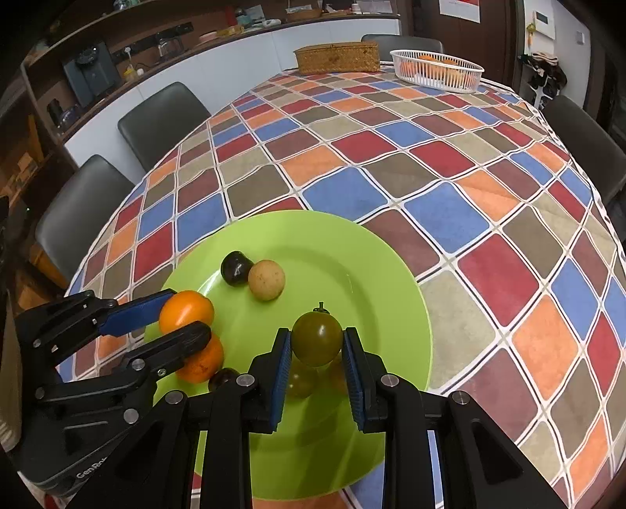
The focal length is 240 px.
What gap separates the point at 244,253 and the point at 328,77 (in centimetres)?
63.4

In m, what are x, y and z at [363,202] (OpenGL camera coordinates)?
(0.045, 0.065, -0.224)

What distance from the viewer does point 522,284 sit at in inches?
5.93

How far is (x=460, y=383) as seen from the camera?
5.03 inches

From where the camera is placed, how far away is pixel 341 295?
0.171 m

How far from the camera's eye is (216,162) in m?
0.331

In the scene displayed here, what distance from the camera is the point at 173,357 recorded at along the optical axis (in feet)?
0.326

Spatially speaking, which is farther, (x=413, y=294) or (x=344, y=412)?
(x=413, y=294)

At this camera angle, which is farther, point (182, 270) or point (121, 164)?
point (121, 164)

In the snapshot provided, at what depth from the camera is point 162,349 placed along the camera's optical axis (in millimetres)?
98

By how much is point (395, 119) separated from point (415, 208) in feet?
0.695

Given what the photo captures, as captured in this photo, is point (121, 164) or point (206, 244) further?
point (121, 164)

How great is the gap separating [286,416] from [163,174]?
451mm

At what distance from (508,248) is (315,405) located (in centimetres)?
20.9

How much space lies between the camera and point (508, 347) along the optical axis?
0.426 feet

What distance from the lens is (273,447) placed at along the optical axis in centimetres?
11.9

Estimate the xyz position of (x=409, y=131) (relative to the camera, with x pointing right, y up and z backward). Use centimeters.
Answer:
(13.5, 20.0, -29.0)

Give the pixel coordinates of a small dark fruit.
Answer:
[222,378]

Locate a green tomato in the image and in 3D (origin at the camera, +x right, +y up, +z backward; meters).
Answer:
(317, 338), at (0.000, -0.032, -0.109)
